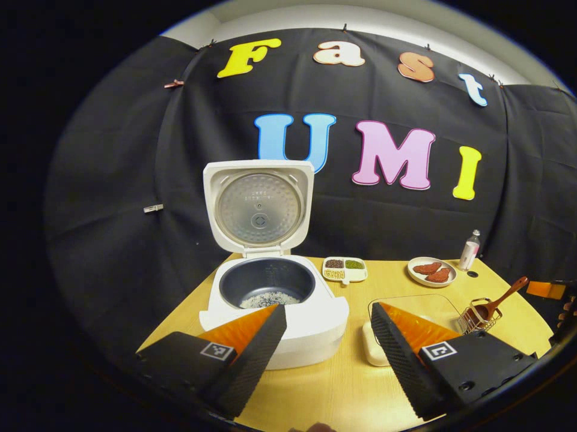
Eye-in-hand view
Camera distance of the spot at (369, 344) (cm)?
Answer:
About 27.0 cm from the camera.
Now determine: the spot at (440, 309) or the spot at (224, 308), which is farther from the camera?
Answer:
That's the spot at (440, 309).
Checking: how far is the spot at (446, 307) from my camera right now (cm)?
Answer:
36.0 cm, roughly.
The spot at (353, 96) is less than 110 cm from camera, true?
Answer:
yes
